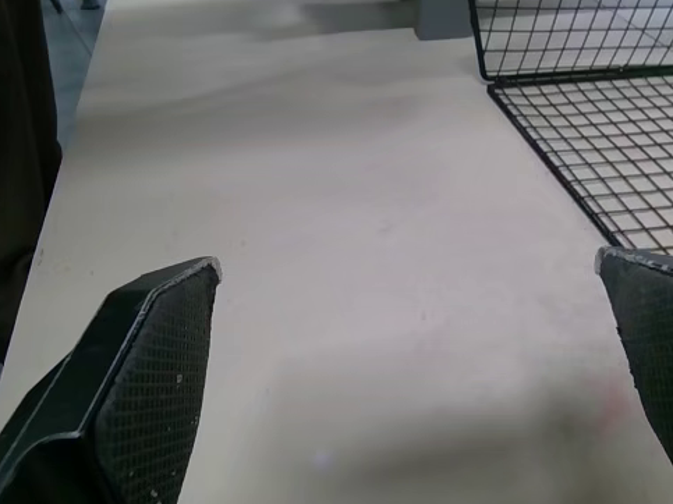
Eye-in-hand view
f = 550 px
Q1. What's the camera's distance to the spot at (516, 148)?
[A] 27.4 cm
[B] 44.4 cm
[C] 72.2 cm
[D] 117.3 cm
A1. [A]

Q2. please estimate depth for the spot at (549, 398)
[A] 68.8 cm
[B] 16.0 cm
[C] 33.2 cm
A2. [B]

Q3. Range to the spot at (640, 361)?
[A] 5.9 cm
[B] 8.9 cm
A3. [B]

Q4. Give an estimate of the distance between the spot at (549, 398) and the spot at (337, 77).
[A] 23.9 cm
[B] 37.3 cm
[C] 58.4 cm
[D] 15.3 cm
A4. [A]

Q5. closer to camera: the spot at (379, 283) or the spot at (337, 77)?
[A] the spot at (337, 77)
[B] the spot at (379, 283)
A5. [B]

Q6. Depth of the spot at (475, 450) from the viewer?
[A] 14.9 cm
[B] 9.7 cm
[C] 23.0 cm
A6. [A]

